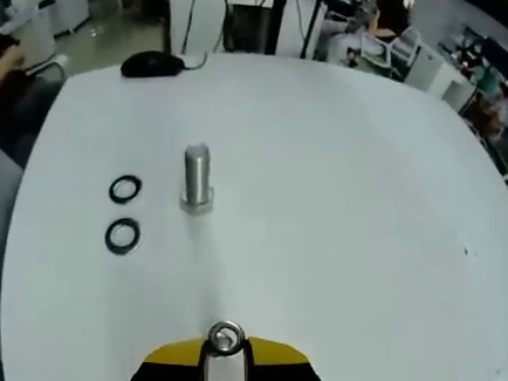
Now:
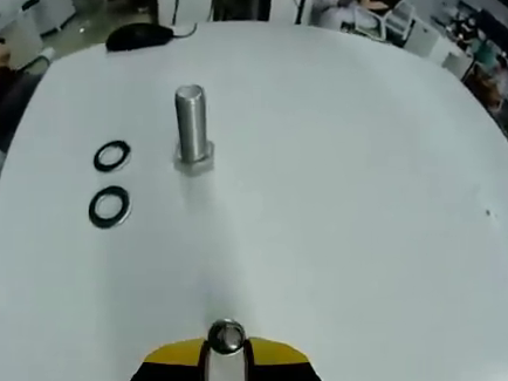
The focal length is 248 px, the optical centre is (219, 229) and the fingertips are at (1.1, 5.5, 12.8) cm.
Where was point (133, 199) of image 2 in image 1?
[144, 231]
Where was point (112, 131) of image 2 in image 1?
[125, 164]
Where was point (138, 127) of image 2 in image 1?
[149, 160]
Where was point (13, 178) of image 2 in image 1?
[31, 195]
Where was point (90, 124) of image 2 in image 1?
[105, 154]
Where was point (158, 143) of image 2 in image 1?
[166, 179]
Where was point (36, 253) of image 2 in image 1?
[55, 269]
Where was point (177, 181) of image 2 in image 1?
[182, 219]
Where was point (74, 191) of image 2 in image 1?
[89, 218]
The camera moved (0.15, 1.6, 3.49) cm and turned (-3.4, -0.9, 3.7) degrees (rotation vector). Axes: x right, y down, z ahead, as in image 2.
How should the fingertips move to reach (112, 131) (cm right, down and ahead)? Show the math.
In image 1: (125, 164)
Lens distortion: too large to triangulate
Depth by eye ~ 21.2 cm
Right of the camera ~ -10.3 cm
Down from the camera ~ -9.5 cm
From the fingertips = (right, down, depth) - fingertips = (-10.3, -9.5, 21.2) - (1.1, 5.5, 12.8) = (-11.4, -15.0, 8.4) cm
Would the fingertips close on that exact spot? no
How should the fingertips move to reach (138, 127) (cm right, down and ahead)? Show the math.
In image 1: (149, 160)
Lens distortion: too large to triangulate
Depth by eye ~ 21.3 cm
Right of the camera ~ -7.6 cm
Down from the camera ~ -9.7 cm
From the fingertips = (right, down, depth) - fingertips = (-7.6, -9.7, 21.3) - (1.1, 5.5, 12.8) = (-8.7, -15.2, 8.5) cm
Would the fingertips close on that exact spot? no
